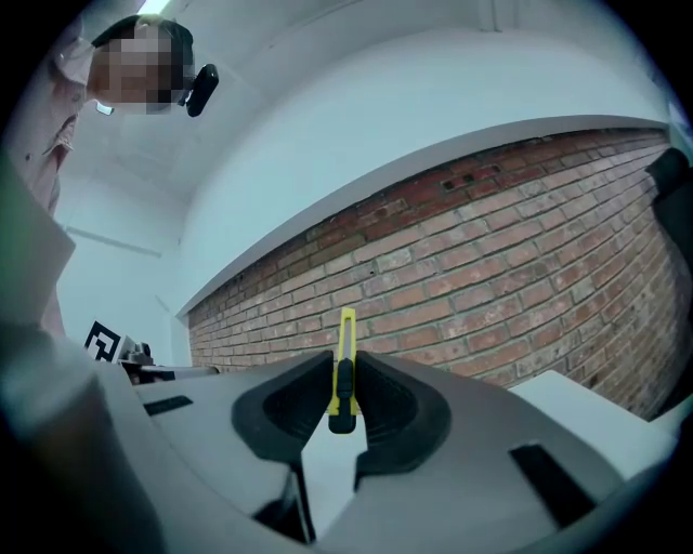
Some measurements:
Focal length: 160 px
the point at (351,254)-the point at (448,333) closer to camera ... the point at (448,333)
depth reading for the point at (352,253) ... 22 in
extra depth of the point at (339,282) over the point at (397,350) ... 5 in
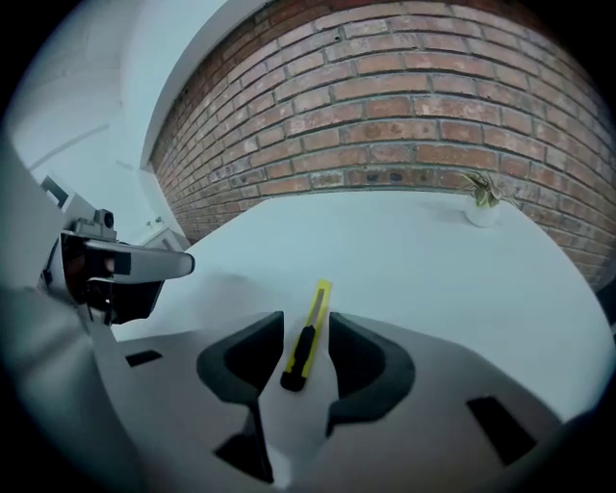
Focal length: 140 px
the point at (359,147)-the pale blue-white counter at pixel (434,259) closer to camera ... the pale blue-white counter at pixel (434,259)
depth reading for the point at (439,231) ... 7 in
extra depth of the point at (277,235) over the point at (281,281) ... 4 in
